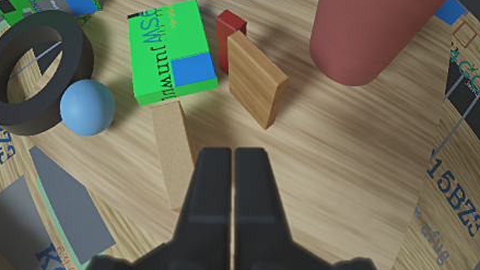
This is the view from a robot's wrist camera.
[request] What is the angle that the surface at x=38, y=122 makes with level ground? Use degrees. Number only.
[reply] 89
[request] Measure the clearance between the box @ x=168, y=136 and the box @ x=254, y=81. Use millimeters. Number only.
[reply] 38
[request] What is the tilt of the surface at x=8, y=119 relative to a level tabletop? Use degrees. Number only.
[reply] 2
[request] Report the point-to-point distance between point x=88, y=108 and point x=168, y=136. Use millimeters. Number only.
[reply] 60
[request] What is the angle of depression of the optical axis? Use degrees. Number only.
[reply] 71
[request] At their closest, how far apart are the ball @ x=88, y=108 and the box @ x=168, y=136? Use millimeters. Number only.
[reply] 33
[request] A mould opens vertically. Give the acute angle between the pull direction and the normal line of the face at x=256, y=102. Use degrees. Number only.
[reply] 90
